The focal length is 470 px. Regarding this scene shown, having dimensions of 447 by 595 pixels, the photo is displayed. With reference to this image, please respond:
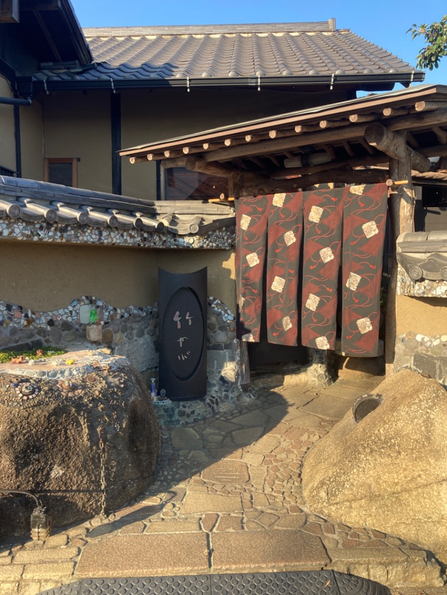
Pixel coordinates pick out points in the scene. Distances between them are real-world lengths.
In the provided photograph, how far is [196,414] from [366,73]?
6.04 meters

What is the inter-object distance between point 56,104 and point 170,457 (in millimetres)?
6889

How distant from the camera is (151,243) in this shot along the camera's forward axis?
6.34 metres

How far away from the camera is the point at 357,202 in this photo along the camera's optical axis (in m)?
5.61

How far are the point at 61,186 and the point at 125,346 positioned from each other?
2.31 m

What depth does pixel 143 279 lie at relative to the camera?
6.95 m

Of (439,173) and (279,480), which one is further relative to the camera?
(439,173)

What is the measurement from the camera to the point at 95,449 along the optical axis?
168 inches

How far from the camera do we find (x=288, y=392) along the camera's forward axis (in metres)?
7.83

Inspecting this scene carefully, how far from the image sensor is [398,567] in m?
3.71

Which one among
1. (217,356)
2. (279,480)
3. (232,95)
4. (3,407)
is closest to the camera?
(3,407)

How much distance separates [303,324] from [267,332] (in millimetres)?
573

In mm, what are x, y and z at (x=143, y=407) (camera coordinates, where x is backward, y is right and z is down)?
(-4918, -839, 1154)

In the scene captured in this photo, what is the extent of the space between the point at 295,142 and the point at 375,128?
0.98 metres

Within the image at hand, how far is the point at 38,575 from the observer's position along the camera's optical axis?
3613mm

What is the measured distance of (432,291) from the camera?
4793 millimetres

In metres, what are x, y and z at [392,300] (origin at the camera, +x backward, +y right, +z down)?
(-5.80, 2.09, 0.03)

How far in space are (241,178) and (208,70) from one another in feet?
8.87

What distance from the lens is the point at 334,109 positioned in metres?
4.91

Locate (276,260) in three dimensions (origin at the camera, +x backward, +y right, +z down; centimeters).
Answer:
(-634, 71, -50)

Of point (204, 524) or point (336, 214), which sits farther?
point (336, 214)

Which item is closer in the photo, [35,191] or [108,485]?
[108,485]

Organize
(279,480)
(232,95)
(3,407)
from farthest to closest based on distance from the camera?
(232,95)
(279,480)
(3,407)
